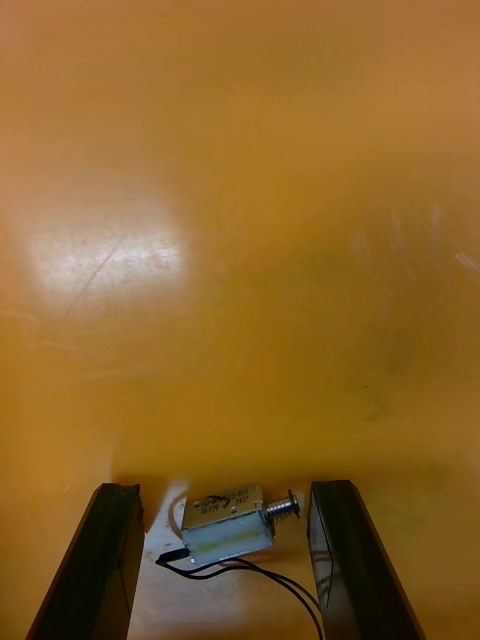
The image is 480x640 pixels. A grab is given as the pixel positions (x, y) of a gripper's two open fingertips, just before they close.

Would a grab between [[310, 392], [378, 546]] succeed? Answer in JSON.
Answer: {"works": false, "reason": "misses"}

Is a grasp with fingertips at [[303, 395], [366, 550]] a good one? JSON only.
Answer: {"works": false, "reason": "misses"}

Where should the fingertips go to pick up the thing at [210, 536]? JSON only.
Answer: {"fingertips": [[211, 455], [248, 571]]}

